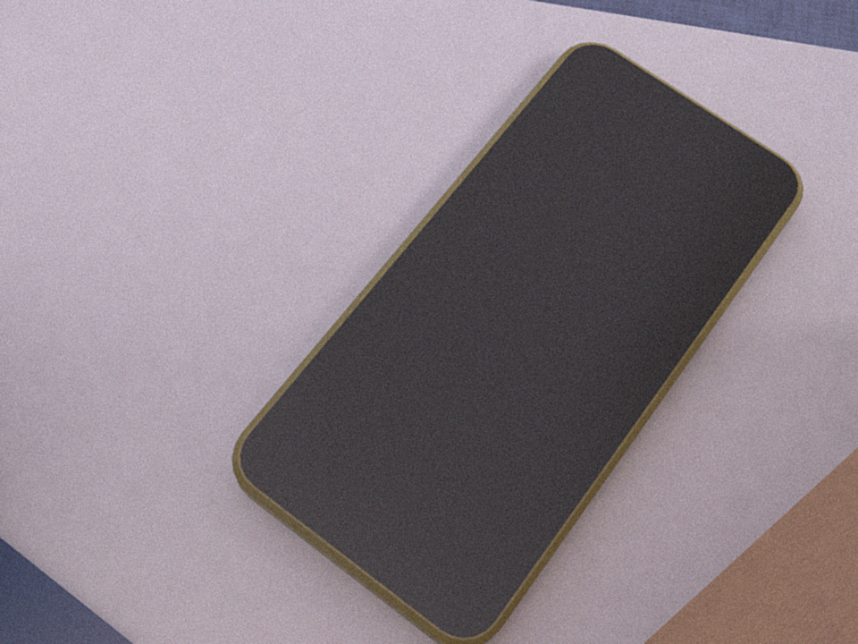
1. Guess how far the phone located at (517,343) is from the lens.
About 284mm.
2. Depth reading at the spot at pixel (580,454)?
About 275mm.
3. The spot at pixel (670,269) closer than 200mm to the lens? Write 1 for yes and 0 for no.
0
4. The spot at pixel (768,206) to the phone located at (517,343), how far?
About 75mm.
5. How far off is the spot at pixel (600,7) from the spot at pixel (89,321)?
About 1272mm.
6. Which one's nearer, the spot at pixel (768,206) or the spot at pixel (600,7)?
The spot at pixel (768,206).
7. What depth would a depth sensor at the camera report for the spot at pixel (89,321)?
About 289mm.
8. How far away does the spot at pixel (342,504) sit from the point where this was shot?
About 267mm.
